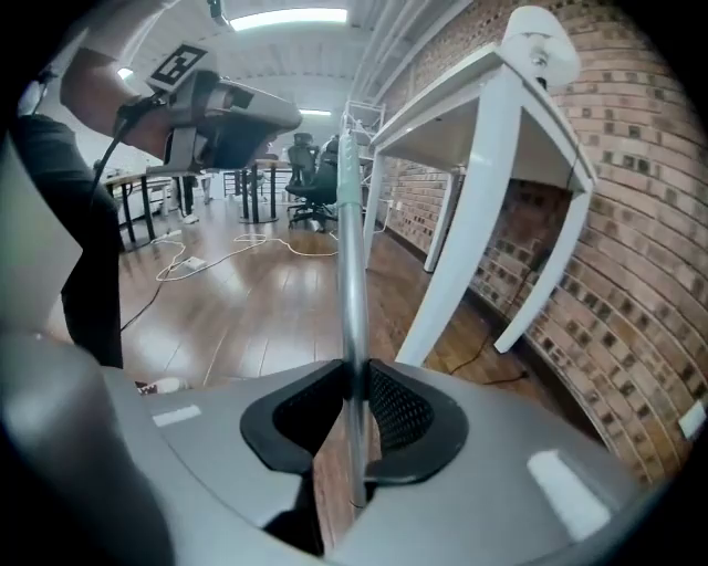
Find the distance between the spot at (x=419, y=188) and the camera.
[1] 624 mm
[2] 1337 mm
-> 2
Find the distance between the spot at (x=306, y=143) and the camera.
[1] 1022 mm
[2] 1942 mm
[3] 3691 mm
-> 2
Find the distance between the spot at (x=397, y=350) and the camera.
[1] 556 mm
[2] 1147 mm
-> 1
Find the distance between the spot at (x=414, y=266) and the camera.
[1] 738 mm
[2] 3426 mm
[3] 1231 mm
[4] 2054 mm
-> 3
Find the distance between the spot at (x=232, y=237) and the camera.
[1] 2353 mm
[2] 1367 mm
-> 2
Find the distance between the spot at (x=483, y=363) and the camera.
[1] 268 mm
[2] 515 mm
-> 2
